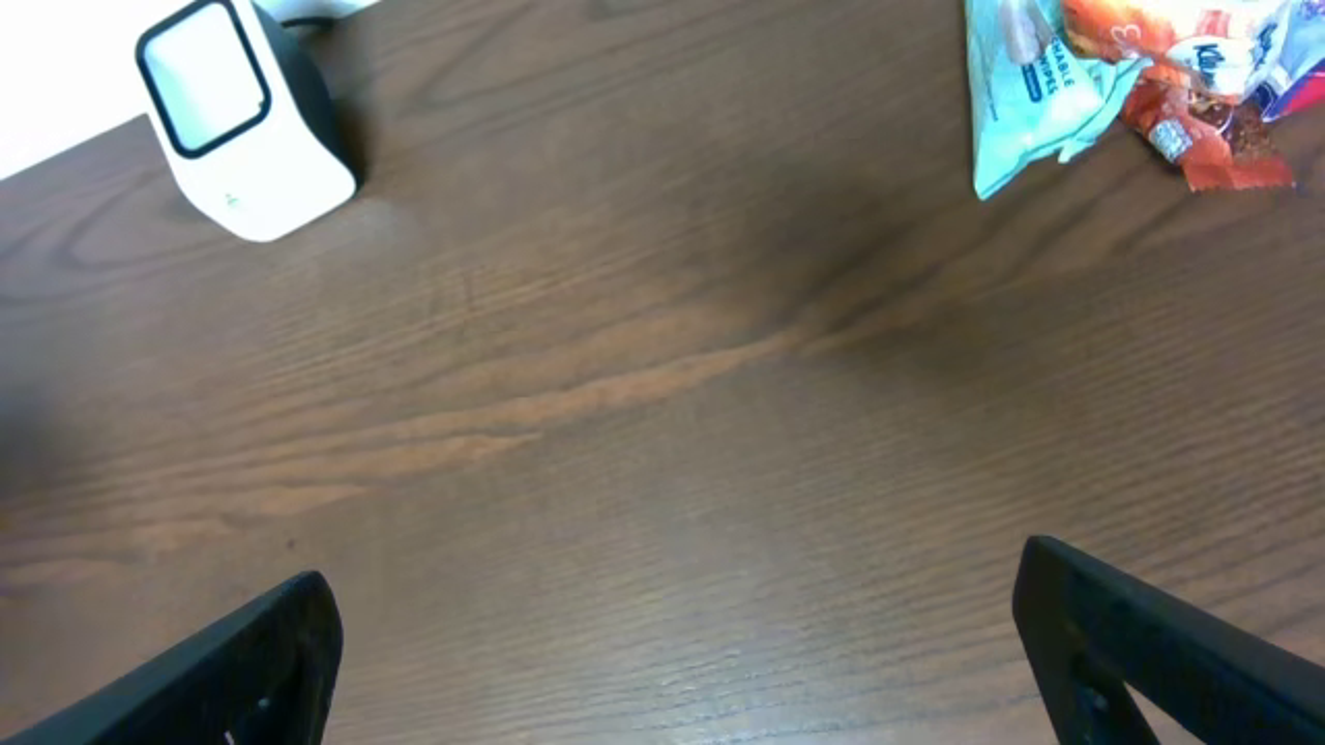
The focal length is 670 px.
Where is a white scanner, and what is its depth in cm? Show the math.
Position in the image: (241, 112)
Opposite edges: (165, 151), (322, 81)
Apparent span = √((322 - 165)² + (151 - 81)²) = 172 px
Physical span ≈ 10.3 cm
Distance = focal length × physical span / apparent span = 670 × 10.3 / 172 = 40.1 cm
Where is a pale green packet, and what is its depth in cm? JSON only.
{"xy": [1046, 104], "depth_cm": 29.1}
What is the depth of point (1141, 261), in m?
0.295
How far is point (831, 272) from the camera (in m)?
0.333
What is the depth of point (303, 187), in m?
0.408
